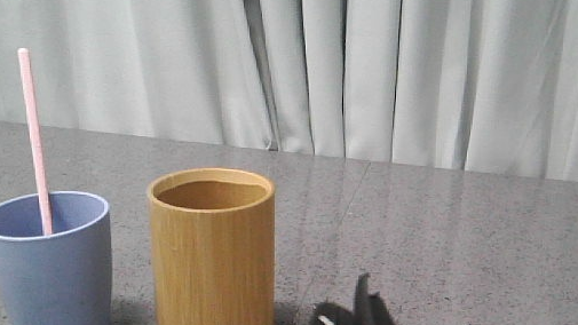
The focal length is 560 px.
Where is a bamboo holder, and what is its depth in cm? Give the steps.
Pixel: (212, 214)
Opposite edges: (155, 278), (274, 278)
Size in pixels = 274 - 155 = 119 px
Real size ≈ 7.7 cm
Distance = focal length × real size / size in pixels = 560 × 7.7 / 119 = 36.2 cm
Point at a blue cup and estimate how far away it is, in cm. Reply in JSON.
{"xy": [52, 277], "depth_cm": 36.2}
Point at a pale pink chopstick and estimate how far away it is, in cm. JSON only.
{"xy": [24, 58], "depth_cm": 35.9}
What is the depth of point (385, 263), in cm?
55.4
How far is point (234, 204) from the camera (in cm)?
41.0
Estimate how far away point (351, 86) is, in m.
0.818
